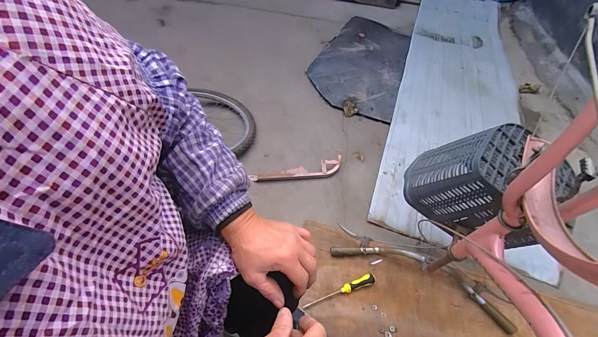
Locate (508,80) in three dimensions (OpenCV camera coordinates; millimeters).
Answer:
(1337, -561, 1717)

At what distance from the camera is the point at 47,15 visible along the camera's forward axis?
163 millimetres

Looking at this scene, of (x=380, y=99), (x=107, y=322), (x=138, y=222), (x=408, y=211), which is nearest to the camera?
(x=107, y=322)

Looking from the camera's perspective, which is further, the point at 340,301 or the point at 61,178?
the point at 340,301

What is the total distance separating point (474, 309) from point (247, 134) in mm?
1041

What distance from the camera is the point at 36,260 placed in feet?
0.43

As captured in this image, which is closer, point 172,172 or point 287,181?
point 172,172

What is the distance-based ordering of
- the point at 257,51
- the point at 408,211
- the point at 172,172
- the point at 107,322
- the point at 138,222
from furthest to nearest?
the point at 257,51, the point at 408,211, the point at 172,172, the point at 138,222, the point at 107,322

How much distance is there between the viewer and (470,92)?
156.1 centimetres

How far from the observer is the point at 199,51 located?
5.561 feet

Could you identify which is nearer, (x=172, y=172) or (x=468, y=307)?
(x=172, y=172)

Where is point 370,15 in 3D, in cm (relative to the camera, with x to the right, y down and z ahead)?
(55.7, -119.1, 210.5)

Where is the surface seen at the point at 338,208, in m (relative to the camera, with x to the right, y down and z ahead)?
(0.155, 0.154, 1.041)

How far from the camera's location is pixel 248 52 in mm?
1769

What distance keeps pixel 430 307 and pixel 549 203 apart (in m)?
0.52

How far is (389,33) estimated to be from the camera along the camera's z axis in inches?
78.75

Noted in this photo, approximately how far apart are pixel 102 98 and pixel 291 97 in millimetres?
1322

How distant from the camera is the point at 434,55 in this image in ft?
5.99

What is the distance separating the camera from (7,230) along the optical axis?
0.13 m

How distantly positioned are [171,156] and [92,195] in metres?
0.18

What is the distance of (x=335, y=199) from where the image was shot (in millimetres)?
1064

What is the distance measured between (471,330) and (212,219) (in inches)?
33.47

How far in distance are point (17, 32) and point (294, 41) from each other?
1.89 meters
